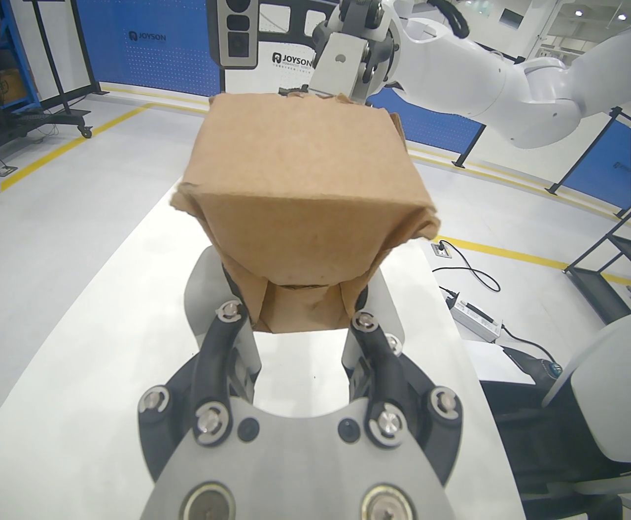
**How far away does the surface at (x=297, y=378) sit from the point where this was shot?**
29.8 cm

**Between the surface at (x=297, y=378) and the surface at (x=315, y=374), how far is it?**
2.5 cm

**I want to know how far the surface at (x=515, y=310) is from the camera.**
132.6 cm

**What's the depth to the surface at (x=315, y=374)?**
30.6 cm

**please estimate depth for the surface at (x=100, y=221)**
119.2 cm

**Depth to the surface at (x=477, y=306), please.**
130.3 cm

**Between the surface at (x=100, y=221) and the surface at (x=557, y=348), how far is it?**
255.0 cm

